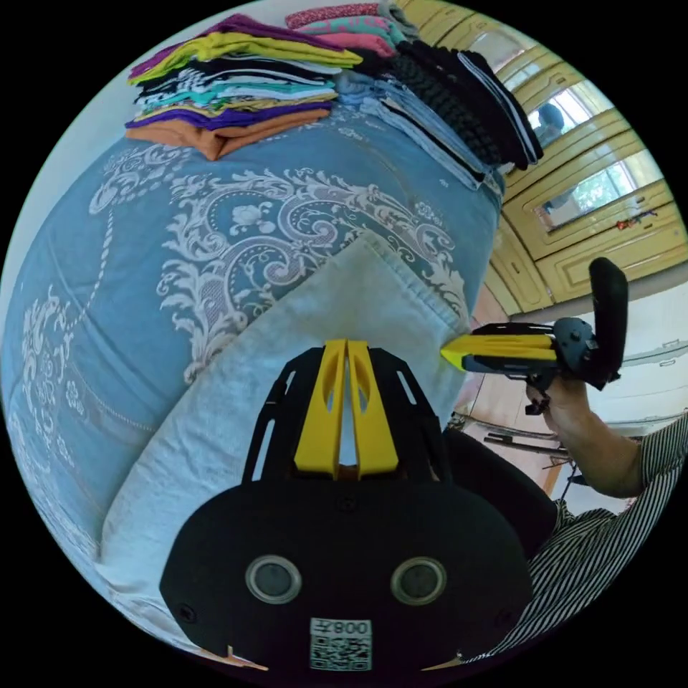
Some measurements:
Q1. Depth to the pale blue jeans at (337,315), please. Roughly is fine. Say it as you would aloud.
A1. thirteen inches

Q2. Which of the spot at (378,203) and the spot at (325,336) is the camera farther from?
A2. the spot at (378,203)

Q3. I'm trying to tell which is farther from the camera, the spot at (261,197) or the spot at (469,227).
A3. the spot at (469,227)

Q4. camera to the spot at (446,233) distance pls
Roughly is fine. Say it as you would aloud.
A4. eighteen inches

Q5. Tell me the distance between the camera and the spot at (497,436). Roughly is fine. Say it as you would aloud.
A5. fifty-five inches

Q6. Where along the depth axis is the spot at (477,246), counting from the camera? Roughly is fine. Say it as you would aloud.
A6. nineteen inches

